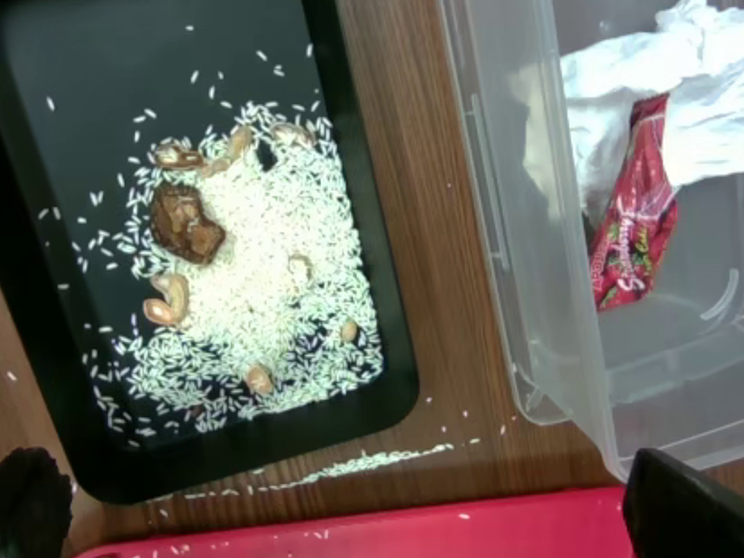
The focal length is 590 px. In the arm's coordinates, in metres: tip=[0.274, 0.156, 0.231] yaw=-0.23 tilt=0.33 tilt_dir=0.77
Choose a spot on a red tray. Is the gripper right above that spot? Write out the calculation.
Red tray: at (532, 544)
Spot straight below the gripper: (268, 255)
Error right in the picture: about 0.179 m
Error up in the picture: about -0.207 m
Picture right, in the arm's axes = (cos(yaw), sin(yaw)) = (cos(-0.23), sin(-0.23)) = (0.974, -0.228)
Picture up, in the arm's axes = (-sin(yaw), cos(yaw)) = (0.228, 0.974)
Move = error right * picture right + error up * picture up = 0.179 * (0.974, -0.228) + (-0.207) * (0.228, 0.974) = (0.127, -0.242) m
Goal = tip + move = (0.274, 0.156) + (0.127, -0.242) = (0.401, -0.086) m
Length of the move = sqrt(0.127^2 + (-0.242)^2) = 0.273 m
Lined up (within 0.02 m)? 0.273 >= 0.02, so no
